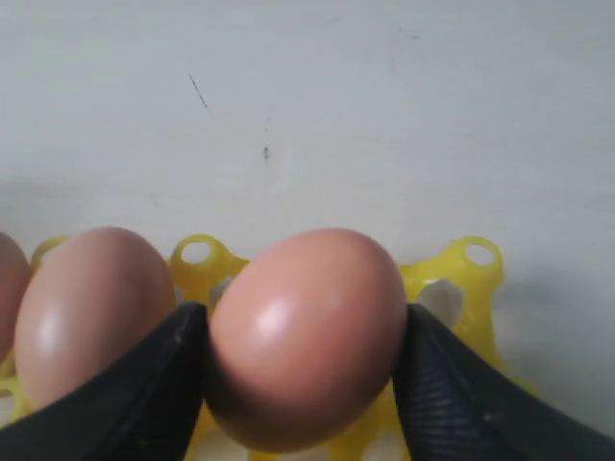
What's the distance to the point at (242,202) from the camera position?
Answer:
In this image, the depth of the point at (242,202) is roughly 217 mm.
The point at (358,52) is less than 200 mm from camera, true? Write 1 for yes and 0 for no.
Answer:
0
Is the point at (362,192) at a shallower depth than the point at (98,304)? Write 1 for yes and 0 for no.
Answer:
0
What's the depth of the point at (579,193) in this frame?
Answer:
The camera is separated from the point at (579,193) by 217 mm.
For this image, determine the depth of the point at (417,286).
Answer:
The distance from the camera to the point at (417,286) is 166 mm.
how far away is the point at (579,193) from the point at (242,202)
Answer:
A straight line from the point at (242,202) to the point at (579,193) would be 153 mm long.
